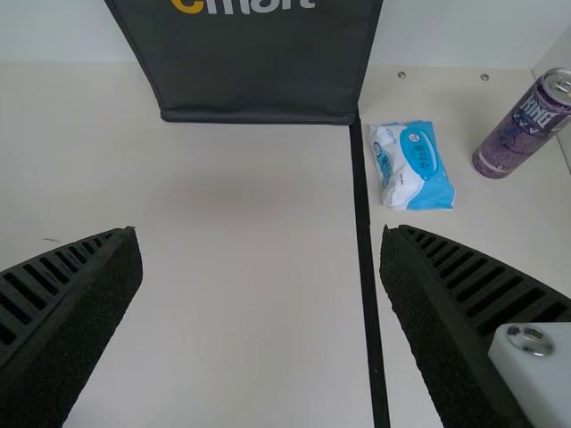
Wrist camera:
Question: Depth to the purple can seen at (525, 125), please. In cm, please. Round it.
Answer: 41 cm

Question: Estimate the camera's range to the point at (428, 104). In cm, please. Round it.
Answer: 56 cm

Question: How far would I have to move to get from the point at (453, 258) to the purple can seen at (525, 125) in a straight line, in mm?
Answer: 413 mm

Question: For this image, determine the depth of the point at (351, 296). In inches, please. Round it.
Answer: 17 in

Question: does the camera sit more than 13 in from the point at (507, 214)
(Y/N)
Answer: Y

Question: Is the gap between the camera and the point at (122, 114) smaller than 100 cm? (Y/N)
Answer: Y

